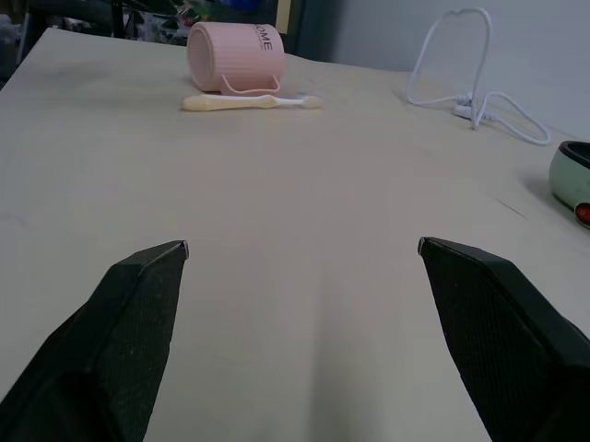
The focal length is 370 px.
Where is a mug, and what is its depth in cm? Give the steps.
Location: (236, 59)
Edges: (187, 57), (284, 61)
Size in pixels = sqrt((284 - 187)^2 + (61 - 57)^2) = 97 px
Real size ≈ 11.7 cm
Depth = focal length * real size / size in pixels = 370 * 11.7 / 97 = 44.6 cm
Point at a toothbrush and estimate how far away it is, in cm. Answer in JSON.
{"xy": [197, 103], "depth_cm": 36.7}
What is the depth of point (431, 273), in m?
0.10
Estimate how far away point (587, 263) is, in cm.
25.5
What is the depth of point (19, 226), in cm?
18.9
